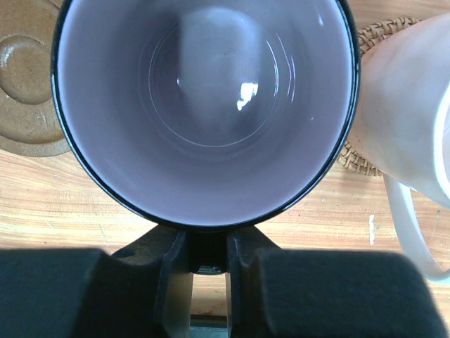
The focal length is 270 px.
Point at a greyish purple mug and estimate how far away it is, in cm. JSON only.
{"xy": [207, 112], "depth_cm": 15.0}
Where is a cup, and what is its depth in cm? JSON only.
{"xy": [401, 129], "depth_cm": 10.8}
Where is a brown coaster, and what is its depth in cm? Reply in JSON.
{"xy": [373, 34], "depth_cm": 16.5}
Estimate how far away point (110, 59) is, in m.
0.097
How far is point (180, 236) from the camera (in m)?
0.089
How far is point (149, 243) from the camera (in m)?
0.083
